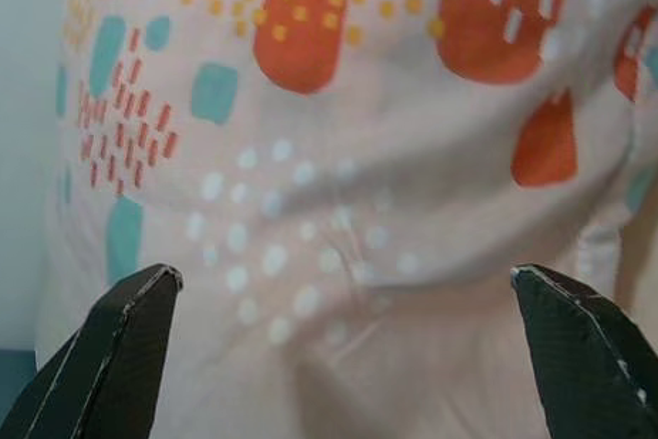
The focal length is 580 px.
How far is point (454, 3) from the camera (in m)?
0.151
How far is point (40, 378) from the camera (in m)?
0.076
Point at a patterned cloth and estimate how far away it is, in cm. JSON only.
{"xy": [373, 73], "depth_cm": 15.7}
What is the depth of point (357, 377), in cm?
15.5
